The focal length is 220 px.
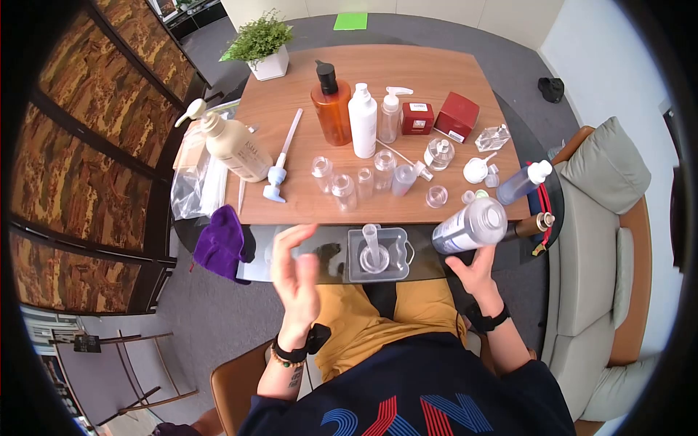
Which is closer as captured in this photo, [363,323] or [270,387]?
[270,387]

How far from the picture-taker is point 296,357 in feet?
1.008

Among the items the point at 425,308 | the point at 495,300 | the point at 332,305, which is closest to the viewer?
the point at 495,300

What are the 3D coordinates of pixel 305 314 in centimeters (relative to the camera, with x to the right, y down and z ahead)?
(-5.8, 13.0, 27.5)

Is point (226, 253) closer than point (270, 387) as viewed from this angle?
No

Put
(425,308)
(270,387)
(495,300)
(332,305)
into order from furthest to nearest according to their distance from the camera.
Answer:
(425,308)
(332,305)
(495,300)
(270,387)

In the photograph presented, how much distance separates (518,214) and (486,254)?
18.6 cm

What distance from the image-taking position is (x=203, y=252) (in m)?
0.435

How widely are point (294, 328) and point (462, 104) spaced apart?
530 mm

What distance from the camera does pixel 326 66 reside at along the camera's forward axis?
281mm

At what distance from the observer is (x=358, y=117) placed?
327mm

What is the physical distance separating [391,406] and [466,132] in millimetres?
522

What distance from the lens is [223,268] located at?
1.407 ft

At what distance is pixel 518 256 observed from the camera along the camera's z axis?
0.934 meters

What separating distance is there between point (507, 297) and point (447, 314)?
707mm

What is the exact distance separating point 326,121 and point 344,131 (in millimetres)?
45

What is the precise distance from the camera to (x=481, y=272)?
32.4 cm

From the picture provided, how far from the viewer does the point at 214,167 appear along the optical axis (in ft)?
1.511

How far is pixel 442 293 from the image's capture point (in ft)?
1.955

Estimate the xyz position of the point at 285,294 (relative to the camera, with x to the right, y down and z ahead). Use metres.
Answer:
(-0.082, 0.101, 0.270)

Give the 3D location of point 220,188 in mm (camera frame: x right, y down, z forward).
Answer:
(-297, -67, 454)

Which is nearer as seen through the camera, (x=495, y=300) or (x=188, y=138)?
(x=495, y=300)

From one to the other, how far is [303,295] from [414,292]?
0.466m
